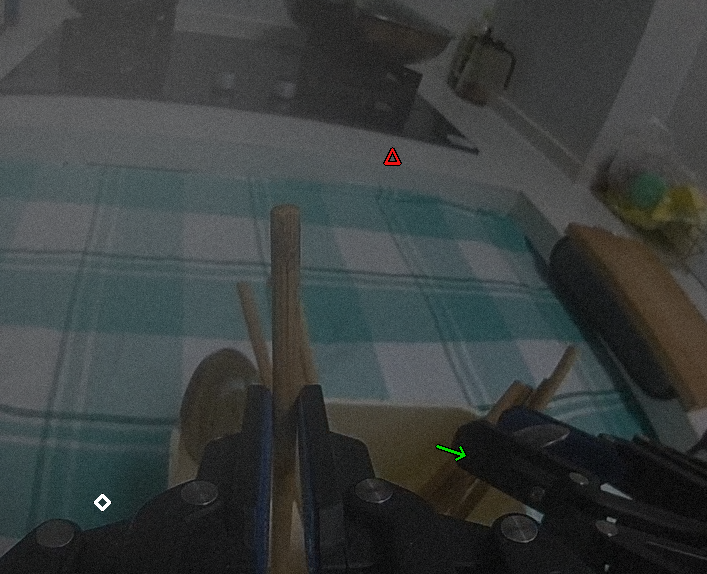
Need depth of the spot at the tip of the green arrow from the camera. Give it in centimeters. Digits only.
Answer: 14.7
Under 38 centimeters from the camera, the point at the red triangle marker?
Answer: no
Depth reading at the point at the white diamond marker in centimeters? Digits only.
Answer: 23.4
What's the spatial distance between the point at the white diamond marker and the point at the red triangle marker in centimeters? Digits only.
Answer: 53.3
